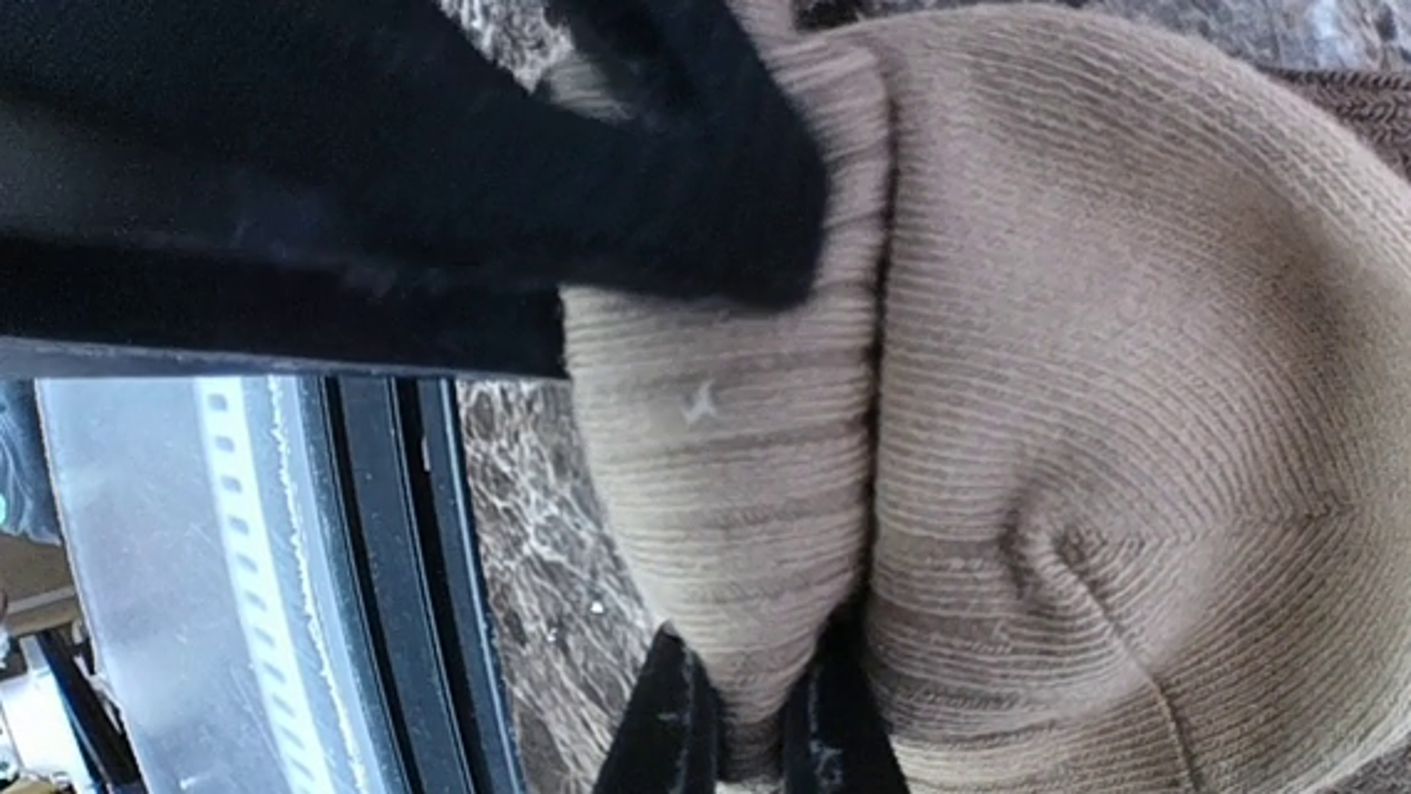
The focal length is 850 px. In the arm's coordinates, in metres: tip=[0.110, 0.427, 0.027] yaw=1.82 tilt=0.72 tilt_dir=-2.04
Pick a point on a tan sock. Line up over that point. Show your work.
Tan sock: at (1166, 442)
Where the gripper would land: (755, 671)
Error right in the picture ≈ 0.036 m
Error up in the picture ≈ 0.027 m
Picture right, in the arm's axes = (cos(yaw), sin(yaw)) = (cos(1.82), sin(1.82)) = (-0.247, 0.969)
Picture up, in the arm's axes = (-sin(yaw), cos(yaw)) = (-0.969, -0.247)
Move = error right × picture right + error up × picture up = 0.036 × (-0.247, 0.969) + 0.027 × (-0.969, -0.247) = (-0.035, 0.028) m
New position = tip + move = (0.110, 0.427) + (-0.035, 0.028) = (0.075, 0.455) m
Distance to move = √((-0.035)² + 0.028²) = 0.045 m
Already lined up (within 0.02 m)? 0.045 ≥ 0.02, so no
